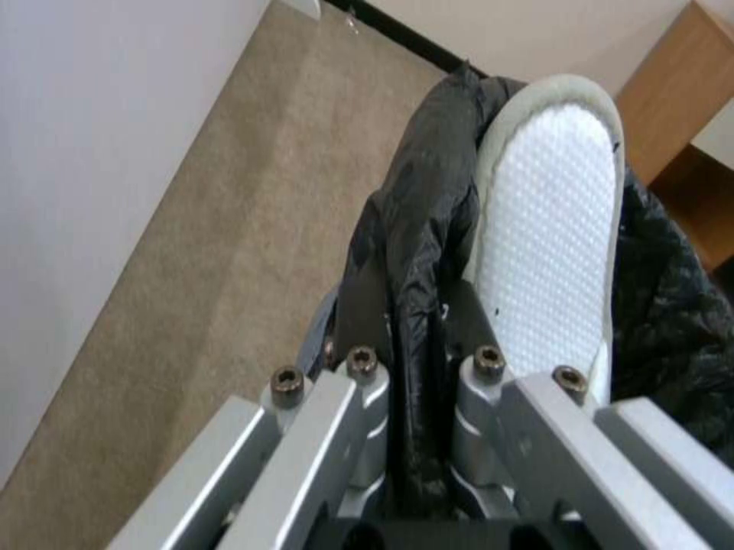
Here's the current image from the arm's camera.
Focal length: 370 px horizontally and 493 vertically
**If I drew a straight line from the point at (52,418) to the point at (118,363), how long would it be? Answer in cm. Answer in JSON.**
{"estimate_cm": 8.3}

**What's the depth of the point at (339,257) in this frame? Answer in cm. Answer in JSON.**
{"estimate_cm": 74.0}

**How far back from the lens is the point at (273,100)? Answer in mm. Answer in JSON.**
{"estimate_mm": 886}

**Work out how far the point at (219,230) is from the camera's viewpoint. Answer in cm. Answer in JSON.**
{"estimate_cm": 67.0}

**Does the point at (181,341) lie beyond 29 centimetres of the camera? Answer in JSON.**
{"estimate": true}

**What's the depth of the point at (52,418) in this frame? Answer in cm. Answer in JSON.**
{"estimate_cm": 46.3}

